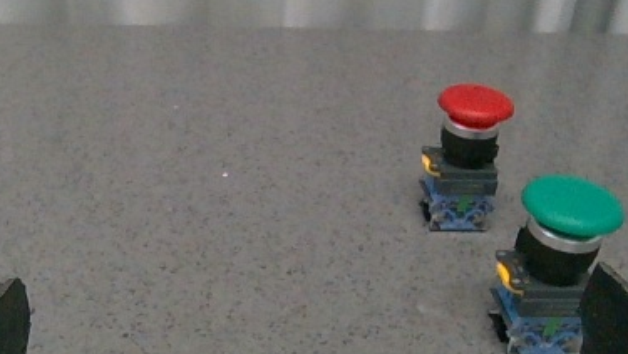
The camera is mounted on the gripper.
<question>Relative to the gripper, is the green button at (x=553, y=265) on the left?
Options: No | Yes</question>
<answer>No</answer>
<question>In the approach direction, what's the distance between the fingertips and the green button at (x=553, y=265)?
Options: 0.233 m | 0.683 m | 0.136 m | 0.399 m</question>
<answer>0.136 m</answer>
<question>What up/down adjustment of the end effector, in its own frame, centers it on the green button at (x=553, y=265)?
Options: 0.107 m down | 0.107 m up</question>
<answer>0.107 m down</answer>
